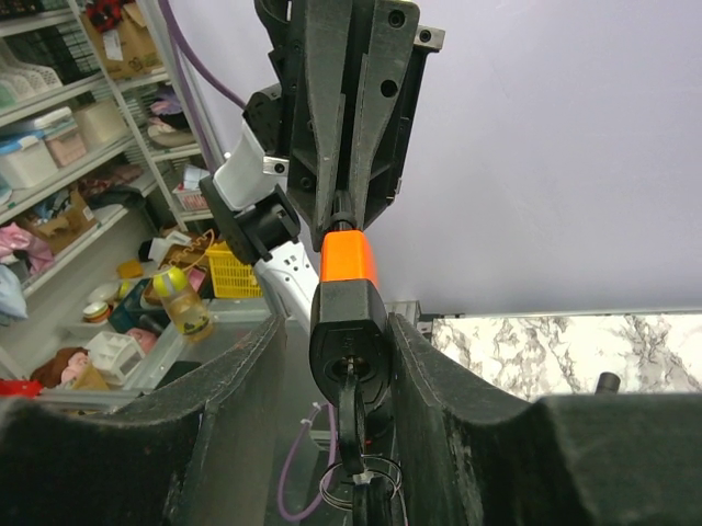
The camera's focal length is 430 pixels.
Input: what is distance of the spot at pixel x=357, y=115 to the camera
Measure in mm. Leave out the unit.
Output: 194
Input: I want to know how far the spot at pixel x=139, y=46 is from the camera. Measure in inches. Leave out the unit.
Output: 78.9
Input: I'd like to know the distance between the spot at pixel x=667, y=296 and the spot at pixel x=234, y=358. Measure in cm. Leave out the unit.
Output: 89.2
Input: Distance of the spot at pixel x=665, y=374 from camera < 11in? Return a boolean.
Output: False
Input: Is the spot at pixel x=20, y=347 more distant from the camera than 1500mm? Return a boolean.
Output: True
